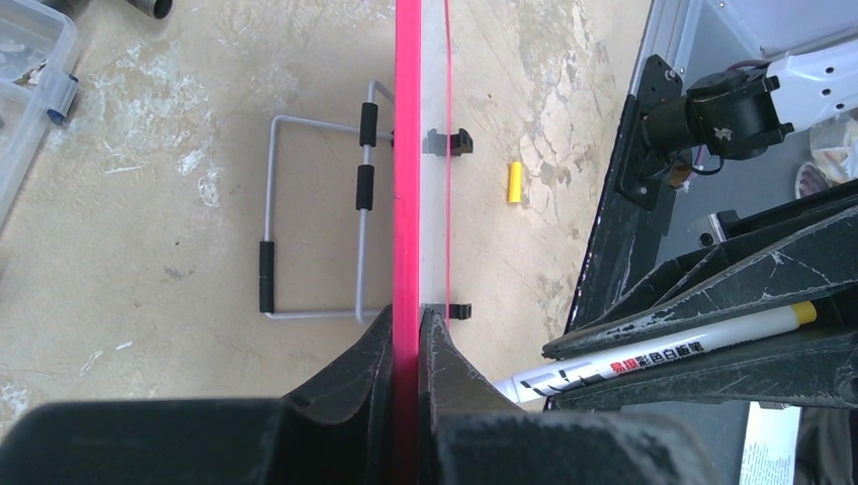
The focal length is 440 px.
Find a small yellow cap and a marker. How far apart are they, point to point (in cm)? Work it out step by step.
Small yellow cap: at (513, 197), depth ≈ 43.7 cm
Marker: at (562, 376), depth ≈ 14.3 cm
Offset across the image ≈ 9.9 cm
Depth offset = 43.7 − 14.3 = 29.4 cm
Straight-line distance = √(offset across the image² + depth offset²) = √(9.9² + 29.4²) = 31.0 cm
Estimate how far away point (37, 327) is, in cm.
25.7
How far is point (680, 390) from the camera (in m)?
0.13
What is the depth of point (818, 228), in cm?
12.1
